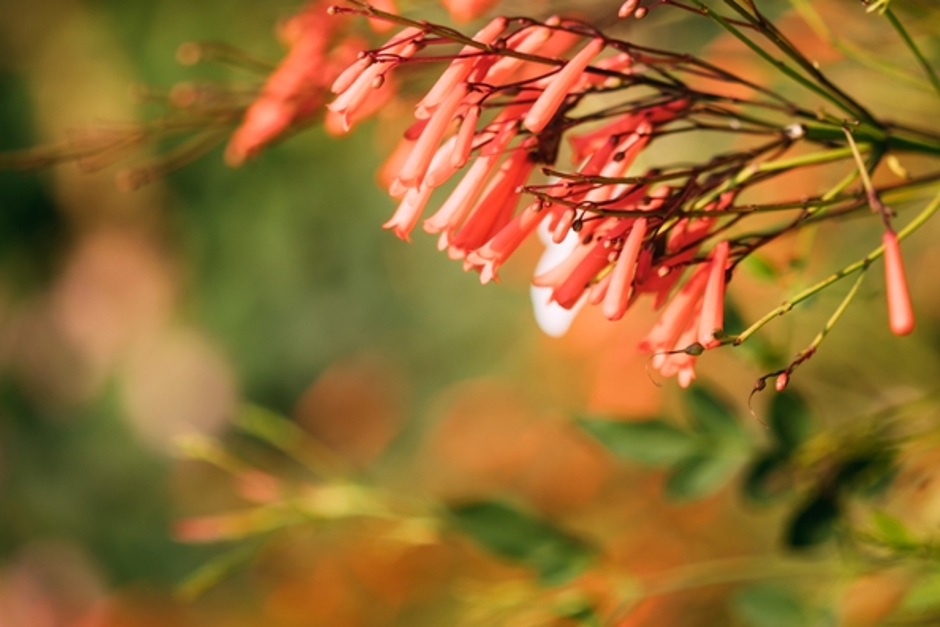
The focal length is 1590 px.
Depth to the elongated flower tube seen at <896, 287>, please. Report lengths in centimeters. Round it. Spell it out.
Thirty-one centimetres
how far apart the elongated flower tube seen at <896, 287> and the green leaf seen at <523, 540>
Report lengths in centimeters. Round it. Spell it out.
Sixteen centimetres
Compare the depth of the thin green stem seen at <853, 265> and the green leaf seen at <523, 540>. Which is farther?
The green leaf
